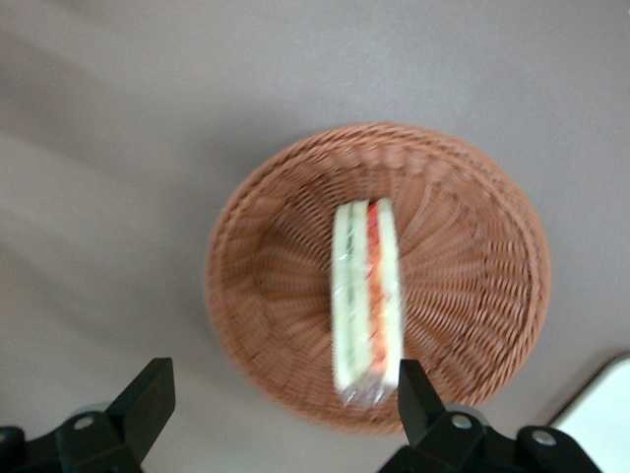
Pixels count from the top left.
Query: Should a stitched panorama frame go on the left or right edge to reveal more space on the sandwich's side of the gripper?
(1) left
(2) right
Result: (2) right
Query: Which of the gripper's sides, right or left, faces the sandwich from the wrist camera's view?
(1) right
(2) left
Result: (1) right
